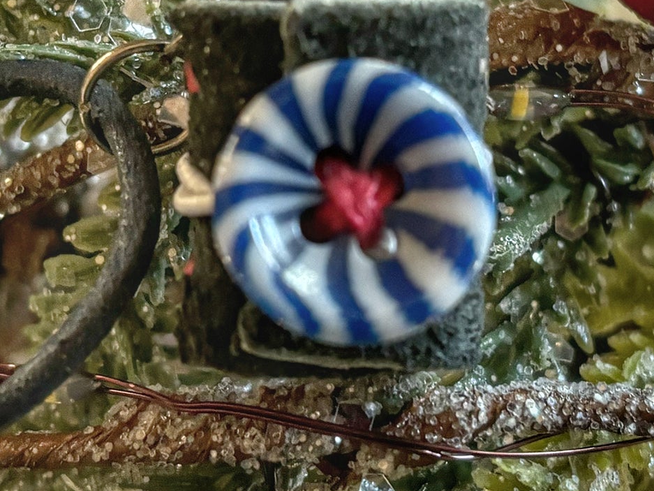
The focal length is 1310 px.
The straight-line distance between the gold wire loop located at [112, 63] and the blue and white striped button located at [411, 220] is 1.8 centimeters.
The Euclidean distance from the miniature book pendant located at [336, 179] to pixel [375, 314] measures 0.6 centimeters.
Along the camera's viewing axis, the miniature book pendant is 5.6 centimeters out.
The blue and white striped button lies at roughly 5.6 centimeters from the camera.
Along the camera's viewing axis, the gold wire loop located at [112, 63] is 6.3 centimeters out.
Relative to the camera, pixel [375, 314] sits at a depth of 5.5 centimeters.
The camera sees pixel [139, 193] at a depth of 6.3 centimeters.
